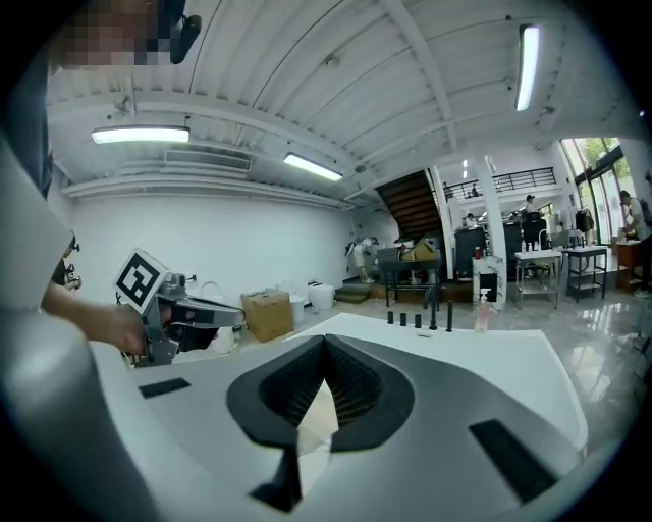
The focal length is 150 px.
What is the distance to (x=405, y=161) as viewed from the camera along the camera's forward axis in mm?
2683

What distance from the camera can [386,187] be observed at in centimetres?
364.9

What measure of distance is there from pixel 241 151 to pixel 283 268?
2.347m

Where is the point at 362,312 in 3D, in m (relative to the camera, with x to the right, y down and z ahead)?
(0.773, 1.066, 2.899)

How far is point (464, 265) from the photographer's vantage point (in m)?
2.332

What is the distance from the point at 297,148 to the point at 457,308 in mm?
3825

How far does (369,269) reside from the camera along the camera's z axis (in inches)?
166.61

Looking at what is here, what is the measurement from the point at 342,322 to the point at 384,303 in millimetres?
2316

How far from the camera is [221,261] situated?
2.448 meters

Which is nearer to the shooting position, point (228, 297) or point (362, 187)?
point (228, 297)

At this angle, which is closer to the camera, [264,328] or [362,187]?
[264,328]

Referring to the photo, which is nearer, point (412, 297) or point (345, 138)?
point (345, 138)

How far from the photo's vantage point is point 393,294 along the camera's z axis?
3264mm

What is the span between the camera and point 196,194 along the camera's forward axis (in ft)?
6.898

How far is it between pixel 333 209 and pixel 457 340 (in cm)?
448.1

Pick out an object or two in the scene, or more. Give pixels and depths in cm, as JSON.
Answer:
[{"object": "tub", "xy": [321, 297], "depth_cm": 347.6}]

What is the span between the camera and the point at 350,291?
4.029 m

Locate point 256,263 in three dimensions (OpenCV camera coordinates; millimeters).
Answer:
(-1324, 99, 2911)
